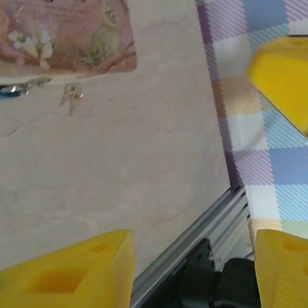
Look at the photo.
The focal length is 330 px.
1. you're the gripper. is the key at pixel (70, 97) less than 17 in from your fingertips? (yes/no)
yes
